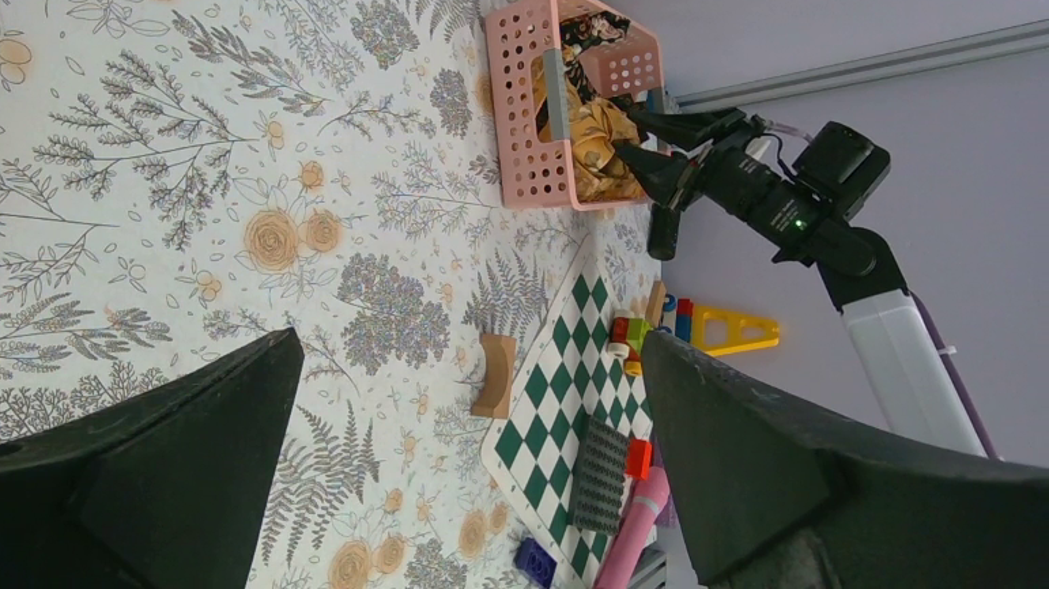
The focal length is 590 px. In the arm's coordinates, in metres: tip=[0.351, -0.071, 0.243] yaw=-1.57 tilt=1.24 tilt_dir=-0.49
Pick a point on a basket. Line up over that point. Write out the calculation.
Basket: at (523, 113)
Spot straight below the gripper: (91, 339)
Gap right in the picture ≈ 0.340 m
Gap up in the picture ≈ 0.213 m
Picture right, in the arm's axes = (cos(yaw), sin(yaw)) = (cos(-1.57), sin(-1.57)) = (0.001, -1.000)
Picture up, in the arm's axes = (-sin(yaw), cos(yaw)) = (1.000, 0.001)
Move = gap right × picture right + gap up × picture up = 0.340 × (0.001, -1.000) + 0.213 × (1.000, 0.001) = (0.213, -0.340) m
Goal = tip + move = (0.351, -0.071) + (0.213, -0.340) = (0.564, -0.411) m
Distance to move = √(0.213² + (-0.340)²) = 0.401 m
Lined up before the move (within 0.02 m)? 0.401 ≥ 0.02, so no
